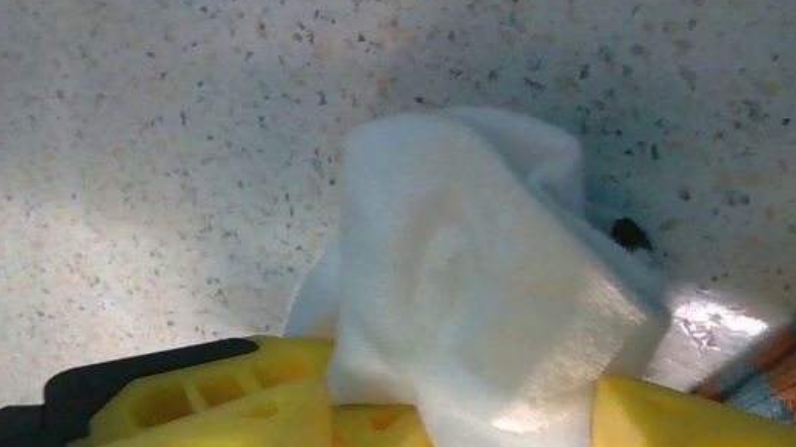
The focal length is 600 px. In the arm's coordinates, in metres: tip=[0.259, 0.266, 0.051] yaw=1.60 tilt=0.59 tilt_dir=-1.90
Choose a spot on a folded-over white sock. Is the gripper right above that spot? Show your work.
Folded-over white sock: at (475, 304)
Where the gripper would land: (482, 386)
Offset right in the picture ~ -0.003 m
Offset up in the picture ~ 0.013 m
Picture right, in the arm's axes = (cos(yaw), sin(yaw)) = (cos(1.60), sin(1.60)) = (-0.029, 1.000)
Picture up, in the arm's axes = (-sin(yaw), cos(yaw)) = (-1.000, -0.029)
Move = offset right * picture right + offset up * picture up = -0.003 * (-0.029, 1.000) + 0.013 * (-1.000, -0.029) = (-0.013, -0.003) m
Target = tip + move = (0.259, 0.266) + (-0.013, -0.003) = (0.246, 0.263) m
Distance to move = sqrt((-0.013)**2 + (-0.003)**2) = 0.013 m
Lined up (within 0.02 m)? 0.013 < 0.02, so yes
